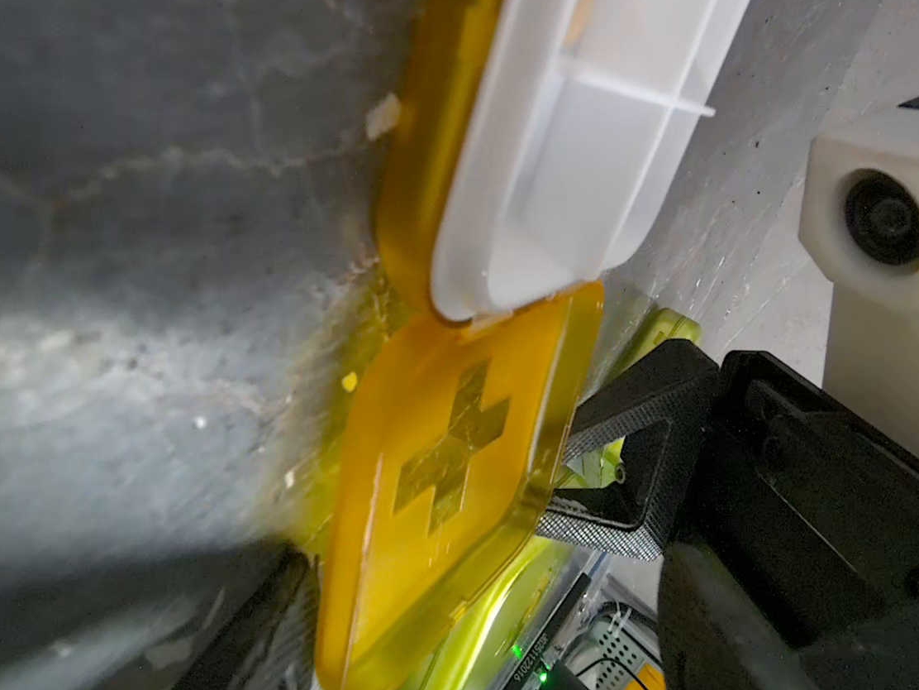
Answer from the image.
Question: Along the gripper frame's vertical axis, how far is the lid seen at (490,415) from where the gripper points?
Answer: 0.8in up

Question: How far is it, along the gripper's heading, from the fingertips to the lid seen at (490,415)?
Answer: 0.6in

